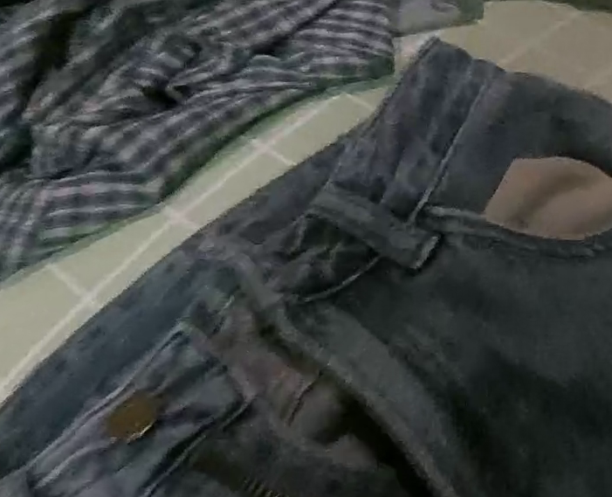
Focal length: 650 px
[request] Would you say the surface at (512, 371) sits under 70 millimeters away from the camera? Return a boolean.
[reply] False
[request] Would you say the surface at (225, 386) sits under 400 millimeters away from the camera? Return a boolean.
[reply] True
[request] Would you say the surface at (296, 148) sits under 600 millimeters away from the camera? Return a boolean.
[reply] True
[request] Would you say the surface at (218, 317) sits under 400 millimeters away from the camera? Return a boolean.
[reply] True
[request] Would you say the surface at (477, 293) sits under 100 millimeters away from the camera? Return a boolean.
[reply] False
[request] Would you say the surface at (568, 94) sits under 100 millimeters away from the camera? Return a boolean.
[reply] False
